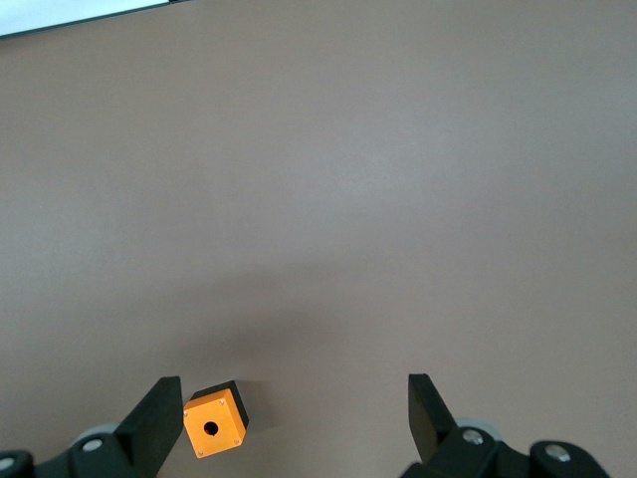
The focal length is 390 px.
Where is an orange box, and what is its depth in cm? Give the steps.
Position in the image: (215, 417)
Opposite edges: (205, 390), (225, 449)
Span in the image = √((225 - 205)² + (449 - 390)²) = 62 px
True span ≈ 9.3 cm
Depth = focal length × true span / span in the image = 390 × 9.3 / 62 = 58.5 cm
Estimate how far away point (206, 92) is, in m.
0.593
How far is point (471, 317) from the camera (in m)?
0.615
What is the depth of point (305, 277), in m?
0.613
